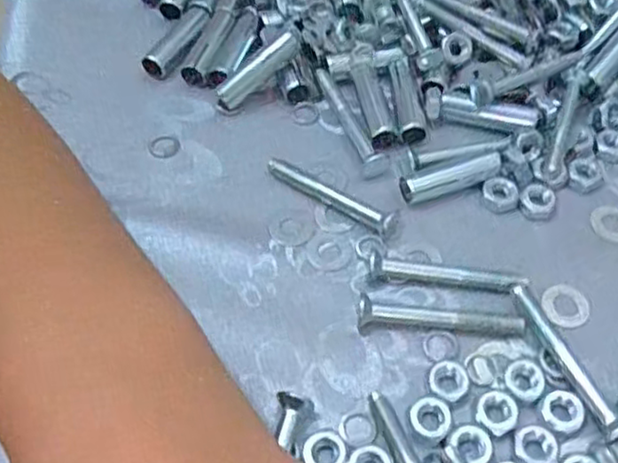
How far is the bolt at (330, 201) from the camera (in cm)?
26.4
